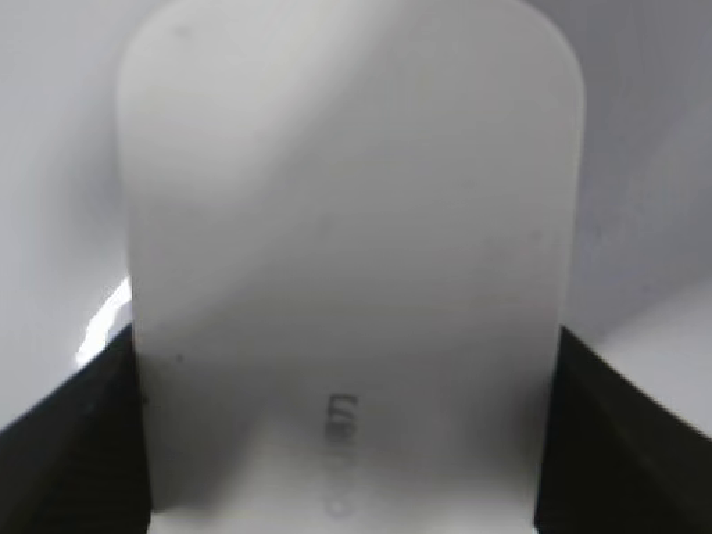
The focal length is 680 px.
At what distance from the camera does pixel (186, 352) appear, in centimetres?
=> 9.8cm
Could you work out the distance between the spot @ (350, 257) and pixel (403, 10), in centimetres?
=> 3.3cm
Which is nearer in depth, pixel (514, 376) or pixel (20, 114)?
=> pixel (514, 376)
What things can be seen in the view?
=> Pale block-like object, black gripper fingers, shiny surface
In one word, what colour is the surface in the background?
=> Grey
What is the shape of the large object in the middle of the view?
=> Rectangle with rounded corners
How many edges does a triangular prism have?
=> Nine edges
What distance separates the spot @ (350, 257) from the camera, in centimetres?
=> 9.3cm
